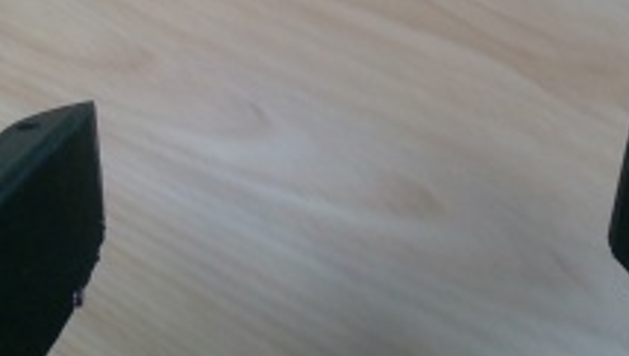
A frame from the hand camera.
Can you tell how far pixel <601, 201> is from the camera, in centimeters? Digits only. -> 16.2
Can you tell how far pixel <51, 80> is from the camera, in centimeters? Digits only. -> 18.1
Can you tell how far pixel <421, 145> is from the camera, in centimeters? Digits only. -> 17.0
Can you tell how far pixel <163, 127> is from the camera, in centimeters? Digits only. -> 17.3
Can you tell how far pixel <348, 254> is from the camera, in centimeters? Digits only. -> 15.5
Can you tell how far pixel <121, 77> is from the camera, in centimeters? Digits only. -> 18.1
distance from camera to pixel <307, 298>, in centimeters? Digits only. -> 15.0
